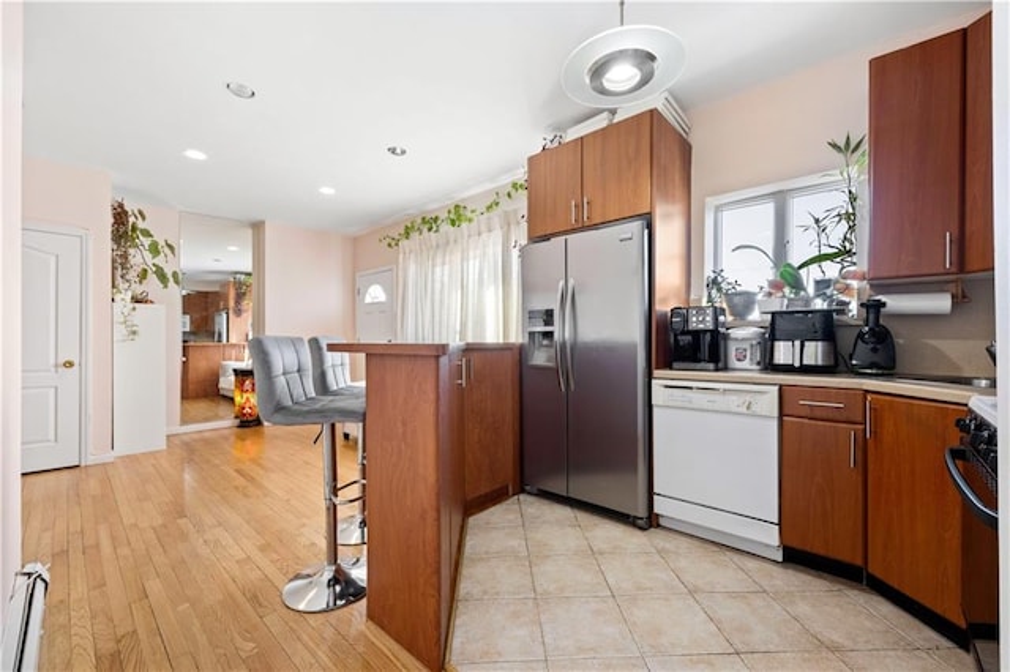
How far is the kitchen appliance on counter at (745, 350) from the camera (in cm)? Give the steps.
Edges: (745, 326), (745, 370)
True size ≈ 25.7 cm
Apparent size = 370 - 326 = 44 px
Focal length ≈ 430 px
Depth = focal length · true size / apparent size = 430 · 25.7 / 44 = 251.2 cm
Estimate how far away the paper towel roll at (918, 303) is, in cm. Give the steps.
Edges: (875, 297), (952, 297)
True size ≈ 36.1 cm
Apparent size = 952 - 875 = 77 px
Depth = focal length · true size / apparent size = 430 · 36.1 / 77 = 201.6 cm
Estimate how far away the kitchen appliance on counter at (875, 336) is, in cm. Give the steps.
Edges: (872, 297), (872, 374)
True size ≈ 36.5 cm
Apparent size = 374 - 297 = 77 px
Depth = focal length · true size / apparent size = 430 · 36.5 / 77 = 203.8 cm
